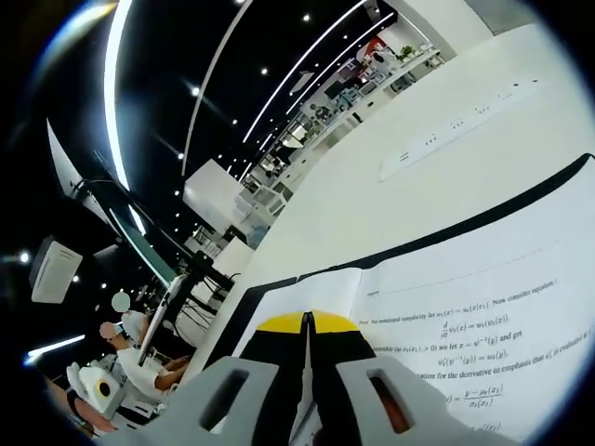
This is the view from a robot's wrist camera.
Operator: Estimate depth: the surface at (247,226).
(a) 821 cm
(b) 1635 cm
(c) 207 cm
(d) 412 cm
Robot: d
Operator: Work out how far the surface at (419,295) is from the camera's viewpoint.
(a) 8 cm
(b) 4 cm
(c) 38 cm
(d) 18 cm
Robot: a
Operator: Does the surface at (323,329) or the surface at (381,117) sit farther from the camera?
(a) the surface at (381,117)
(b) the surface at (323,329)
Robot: a
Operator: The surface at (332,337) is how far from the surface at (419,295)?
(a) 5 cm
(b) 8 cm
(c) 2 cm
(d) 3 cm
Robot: a
